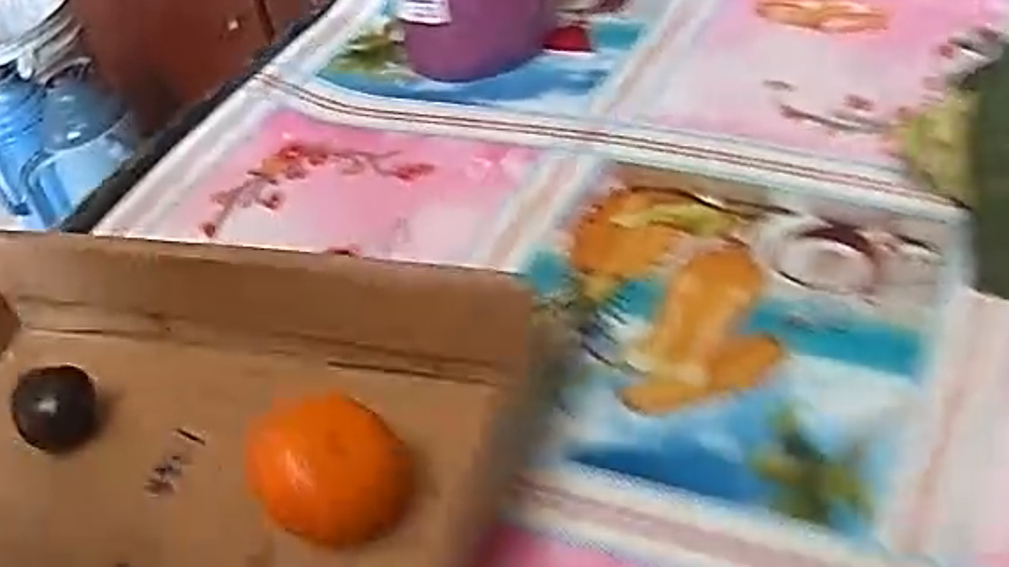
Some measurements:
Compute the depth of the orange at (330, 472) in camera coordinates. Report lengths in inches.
about 9.8 inches

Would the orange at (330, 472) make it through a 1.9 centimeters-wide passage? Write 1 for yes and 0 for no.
0

